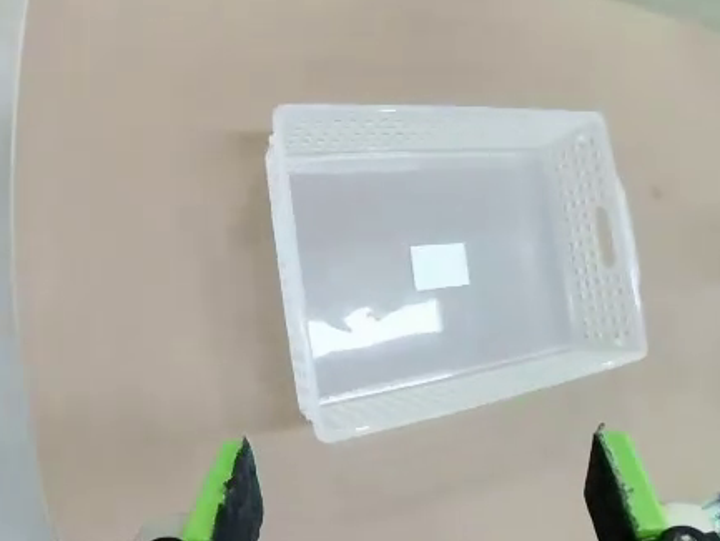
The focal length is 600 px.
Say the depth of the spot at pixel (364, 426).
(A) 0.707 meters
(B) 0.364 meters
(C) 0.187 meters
(B)
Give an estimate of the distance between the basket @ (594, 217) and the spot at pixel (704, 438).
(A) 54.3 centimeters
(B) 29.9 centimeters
(B)
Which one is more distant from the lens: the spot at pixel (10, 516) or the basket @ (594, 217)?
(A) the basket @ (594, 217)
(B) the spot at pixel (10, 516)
(B)
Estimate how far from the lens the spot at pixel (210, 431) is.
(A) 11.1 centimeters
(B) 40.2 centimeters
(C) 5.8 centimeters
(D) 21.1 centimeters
(B)
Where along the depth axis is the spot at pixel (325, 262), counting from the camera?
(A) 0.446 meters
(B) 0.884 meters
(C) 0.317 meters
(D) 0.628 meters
(A)
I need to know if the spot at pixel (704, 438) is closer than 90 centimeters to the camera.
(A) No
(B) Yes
(B)
